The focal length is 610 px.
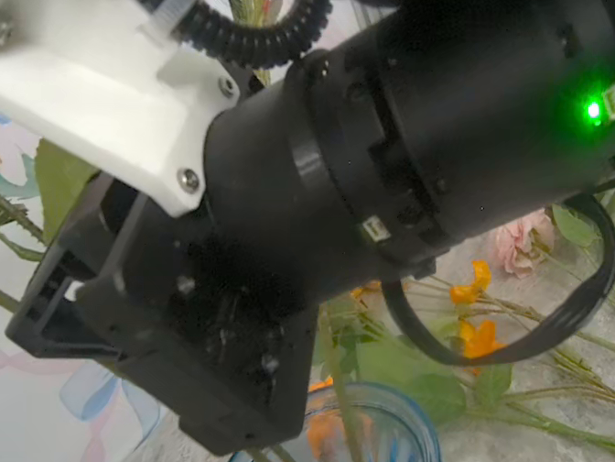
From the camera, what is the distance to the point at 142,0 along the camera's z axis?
0.143m

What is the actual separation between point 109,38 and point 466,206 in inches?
3.62

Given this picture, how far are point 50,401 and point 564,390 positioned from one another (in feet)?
1.566

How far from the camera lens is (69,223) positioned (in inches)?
6.44

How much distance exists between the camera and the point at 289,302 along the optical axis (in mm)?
166

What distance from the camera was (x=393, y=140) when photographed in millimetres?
137

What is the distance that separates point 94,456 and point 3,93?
0.596m

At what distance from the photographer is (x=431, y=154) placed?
0.131 m

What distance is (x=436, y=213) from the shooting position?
0.454 feet

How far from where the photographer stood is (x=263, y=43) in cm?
15.1

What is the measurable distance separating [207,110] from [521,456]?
0.416 meters

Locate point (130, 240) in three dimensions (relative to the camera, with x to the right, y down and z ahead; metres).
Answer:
(-0.037, 0.001, 0.142)

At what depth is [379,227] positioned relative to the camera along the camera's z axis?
14.2 centimetres

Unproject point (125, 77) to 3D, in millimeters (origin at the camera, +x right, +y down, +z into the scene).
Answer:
(-43, -36, 157)

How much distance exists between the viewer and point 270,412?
6.44 inches

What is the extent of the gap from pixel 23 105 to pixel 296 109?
6.0 centimetres

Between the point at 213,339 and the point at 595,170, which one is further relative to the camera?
the point at 213,339

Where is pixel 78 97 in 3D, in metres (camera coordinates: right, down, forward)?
(-0.052, -0.030, 0.151)

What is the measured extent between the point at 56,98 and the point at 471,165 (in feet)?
0.313
